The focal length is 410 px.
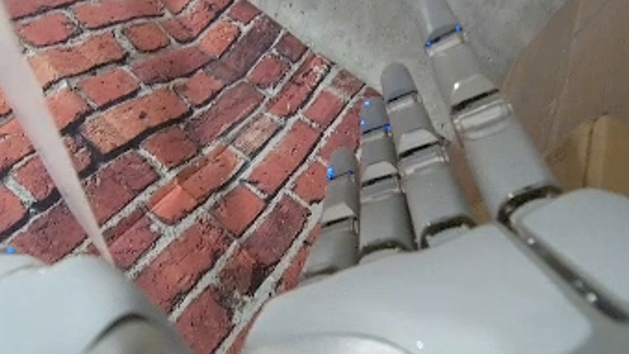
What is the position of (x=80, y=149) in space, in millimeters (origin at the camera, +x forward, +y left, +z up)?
(578, 324, 37)

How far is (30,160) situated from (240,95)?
358mm

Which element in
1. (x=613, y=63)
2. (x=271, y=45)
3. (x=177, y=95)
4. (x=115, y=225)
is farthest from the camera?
(x=271, y=45)

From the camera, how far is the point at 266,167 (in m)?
0.716

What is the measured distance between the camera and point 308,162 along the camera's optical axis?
0.746 meters

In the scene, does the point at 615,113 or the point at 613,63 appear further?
the point at 613,63

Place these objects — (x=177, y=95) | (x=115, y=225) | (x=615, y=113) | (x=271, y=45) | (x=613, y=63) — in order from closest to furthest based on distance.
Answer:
1. (x=615, y=113)
2. (x=613, y=63)
3. (x=115, y=225)
4. (x=177, y=95)
5. (x=271, y=45)

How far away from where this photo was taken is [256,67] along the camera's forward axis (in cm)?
84.0

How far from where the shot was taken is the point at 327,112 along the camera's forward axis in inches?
32.04

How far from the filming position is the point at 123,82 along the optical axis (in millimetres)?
675

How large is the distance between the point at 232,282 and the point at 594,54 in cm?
50.1

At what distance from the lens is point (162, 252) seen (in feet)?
1.826

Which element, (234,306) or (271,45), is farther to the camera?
(271,45)

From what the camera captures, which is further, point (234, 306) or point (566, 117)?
point (234, 306)

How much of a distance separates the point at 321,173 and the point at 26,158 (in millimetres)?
437

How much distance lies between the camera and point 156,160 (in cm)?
62.1

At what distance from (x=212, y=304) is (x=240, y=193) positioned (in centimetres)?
17.8

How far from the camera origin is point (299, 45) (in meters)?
0.881

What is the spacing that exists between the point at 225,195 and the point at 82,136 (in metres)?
0.215

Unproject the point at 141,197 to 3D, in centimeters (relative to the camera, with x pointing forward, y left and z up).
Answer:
(58.5, 24.1, -2.5)

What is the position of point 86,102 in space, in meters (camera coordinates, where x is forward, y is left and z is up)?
(0.614, 0.338, 0.103)

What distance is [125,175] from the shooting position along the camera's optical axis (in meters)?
0.588

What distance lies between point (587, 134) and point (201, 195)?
55.4 centimetres
